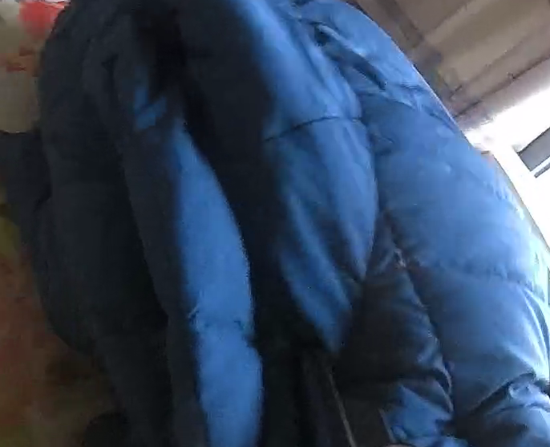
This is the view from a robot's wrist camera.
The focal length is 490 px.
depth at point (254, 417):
10.2 centimeters
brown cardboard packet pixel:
can't see any brown cardboard packet
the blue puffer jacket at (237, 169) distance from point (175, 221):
2.3 centimeters
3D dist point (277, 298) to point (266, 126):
4.2 centimeters
